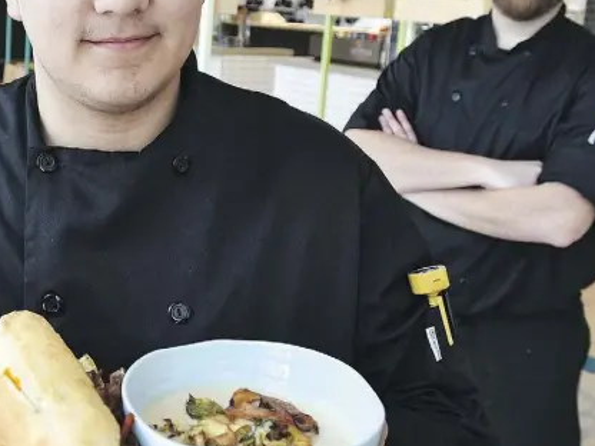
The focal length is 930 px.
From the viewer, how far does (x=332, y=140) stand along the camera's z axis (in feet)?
4.00

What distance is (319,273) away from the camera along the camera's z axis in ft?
3.86

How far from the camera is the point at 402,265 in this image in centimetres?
121

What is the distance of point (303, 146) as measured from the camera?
1202 mm

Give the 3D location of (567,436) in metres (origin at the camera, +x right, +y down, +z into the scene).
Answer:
(0.70, 0.56, 2.54)

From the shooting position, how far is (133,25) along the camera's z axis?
990 mm

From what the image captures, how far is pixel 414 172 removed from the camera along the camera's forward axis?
2.37 m

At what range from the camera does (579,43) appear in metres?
2.39

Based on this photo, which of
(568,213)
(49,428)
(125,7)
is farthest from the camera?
(568,213)

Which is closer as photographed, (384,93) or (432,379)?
(432,379)

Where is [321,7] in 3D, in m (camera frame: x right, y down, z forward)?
(0.10, -0.87, 3.78)

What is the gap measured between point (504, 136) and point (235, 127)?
1.40 meters

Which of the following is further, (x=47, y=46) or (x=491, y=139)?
(x=491, y=139)

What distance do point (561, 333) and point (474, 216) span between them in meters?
0.41

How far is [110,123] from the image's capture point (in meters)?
1.10

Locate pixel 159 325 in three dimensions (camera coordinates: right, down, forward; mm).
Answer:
(-164, 122, 1107)

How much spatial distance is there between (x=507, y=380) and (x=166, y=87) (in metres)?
1.61

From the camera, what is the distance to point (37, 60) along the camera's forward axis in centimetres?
108

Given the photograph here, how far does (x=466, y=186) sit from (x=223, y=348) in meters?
1.51

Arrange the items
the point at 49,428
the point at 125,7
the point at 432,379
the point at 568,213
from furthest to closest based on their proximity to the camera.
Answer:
the point at 568,213
the point at 432,379
the point at 125,7
the point at 49,428

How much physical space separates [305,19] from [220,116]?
8.78 metres

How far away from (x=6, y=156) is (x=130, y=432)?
0.45 metres
